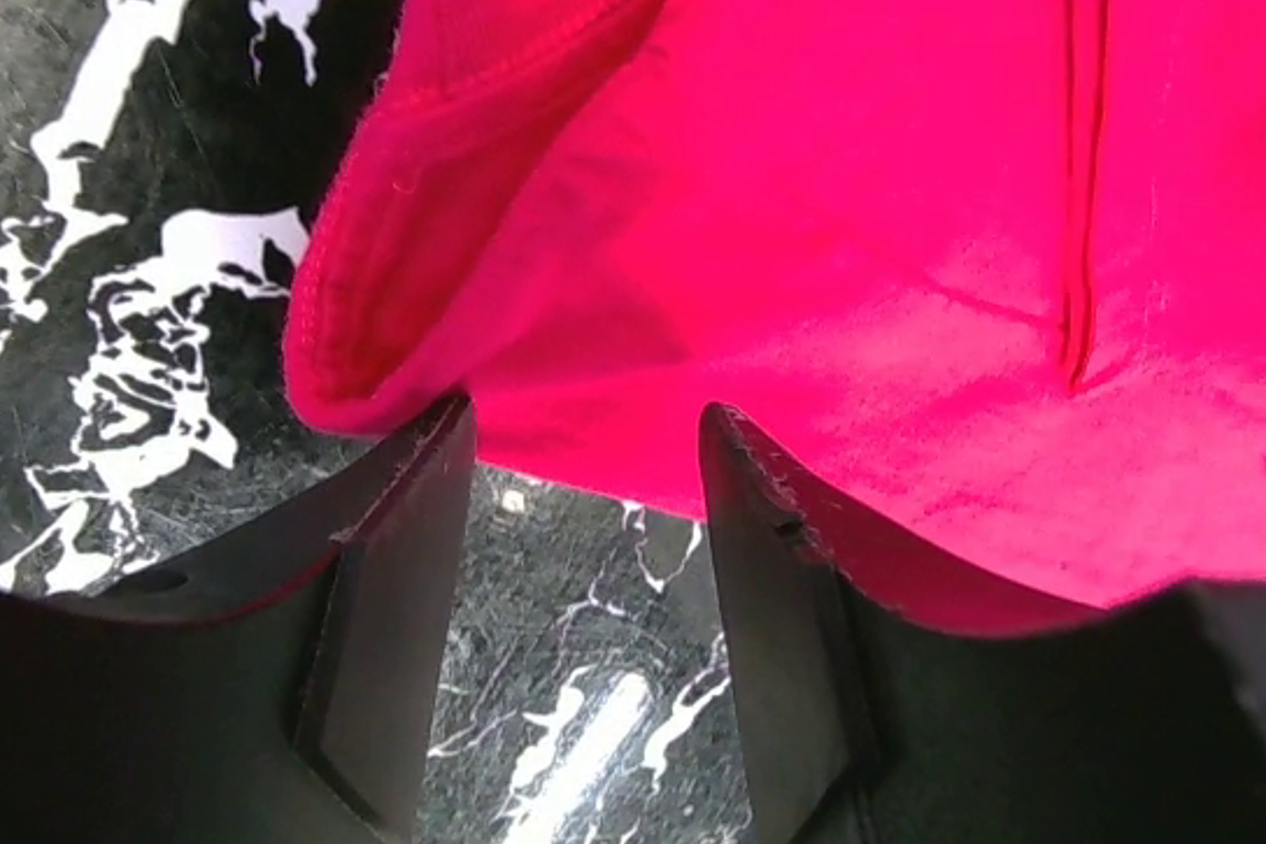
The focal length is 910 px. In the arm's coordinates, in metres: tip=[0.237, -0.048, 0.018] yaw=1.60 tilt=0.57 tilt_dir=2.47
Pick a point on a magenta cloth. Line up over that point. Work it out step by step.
Magenta cloth: at (880, 112)
Going straight down, the gripper lands at: (568, 414)
Offset right in the image ≈ 0.056 m
Offset up in the image ≈ 0.046 m
Image right, in the arm's axes = (cos(yaw), sin(yaw)) = (cos(1.60), sin(1.60)) = (-0.029, 1.000)
Image up, in the arm's axes = (-sin(yaw), cos(yaw)) = (-1.000, -0.029)
Move = offset right × image right + offset up × image up = 0.056 × (-0.029, 1.000) + 0.046 × (-1.000, -0.029) = (-0.048, 0.055) m
New position = tip + move = (0.237, -0.048) + (-0.048, 0.055) = (0.189, 0.007) m
Length of the move = √((-0.048)² + 0.055²) = 0.073 m
Lined up already (within 0.02 m)? 0.073 ≥ 0.02, so no
